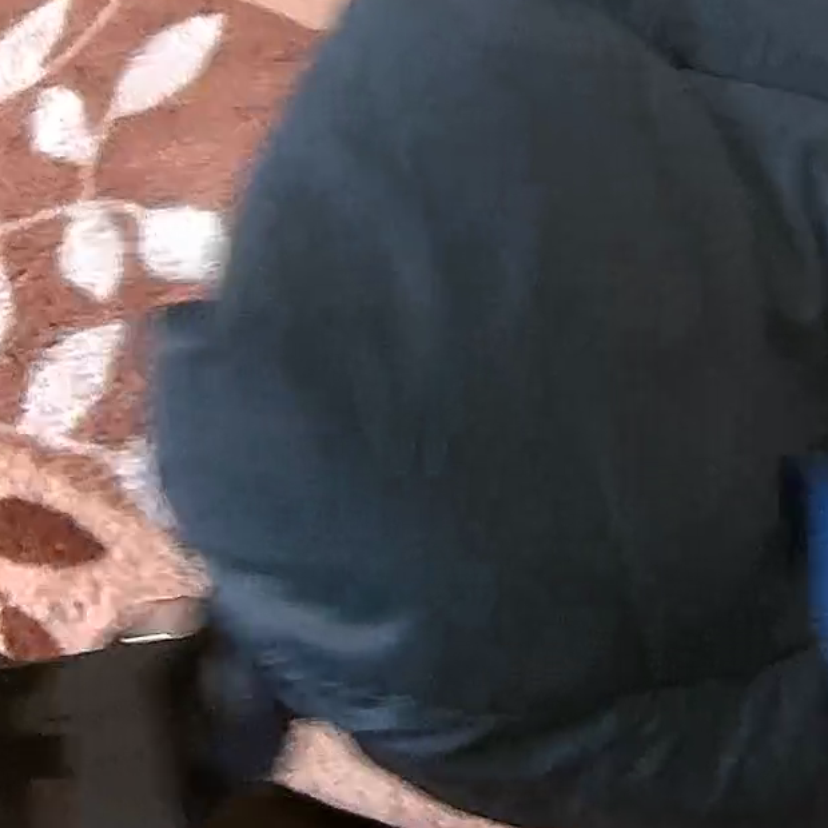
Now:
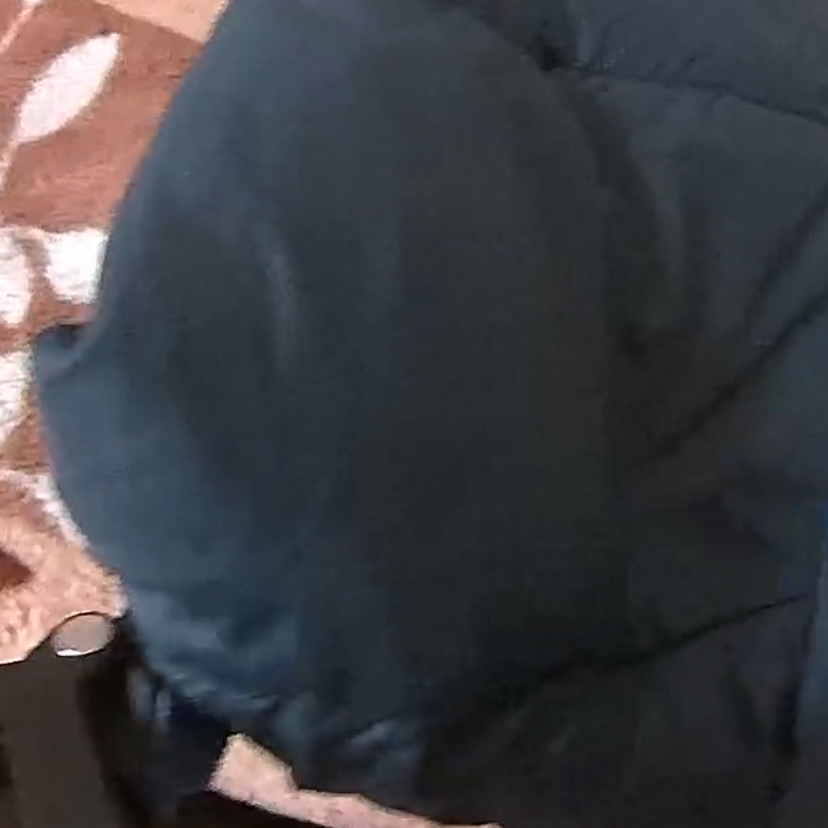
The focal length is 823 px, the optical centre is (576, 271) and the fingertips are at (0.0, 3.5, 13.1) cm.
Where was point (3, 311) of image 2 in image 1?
[91, 284]
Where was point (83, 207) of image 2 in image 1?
[181, 184]
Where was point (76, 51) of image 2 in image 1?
[178, 29]
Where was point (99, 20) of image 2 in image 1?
out of view
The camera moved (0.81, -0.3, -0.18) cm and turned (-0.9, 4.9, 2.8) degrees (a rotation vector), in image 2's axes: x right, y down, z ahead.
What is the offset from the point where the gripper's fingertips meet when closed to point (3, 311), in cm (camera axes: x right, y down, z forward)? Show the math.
Same point in image 1: (91, 284)
Lens distortion: too large to triangulate
Depth ≈ 14.8 cm
Right of the camera ≈ -12.5 cm
Down from the camera ≈ 0.9 cm
From the fingertips = (right, down, depth) - fingertips = (-12.5, 0.9, 14.8) - (0.0, 3.5, 13.1) = (-12.5, -2.6, 1.7) cm
Between the fingers? no
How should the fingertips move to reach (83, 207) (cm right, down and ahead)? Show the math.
Same point in image 1: (181, 184)
Lens distortion: too large to triangulate
Depth ≈ 16.6 cm
Right of the camera ≈ -11.5 cm
Down from the camera ≈ -1.5 cm
From the fingertips = (right, down, depth) - fingertips = (-11.5, -1.5, 16.6) - (0.0, 3.5, 13.1) = (-11.5, -5.0, 3.5) cm
Between the fingers? no
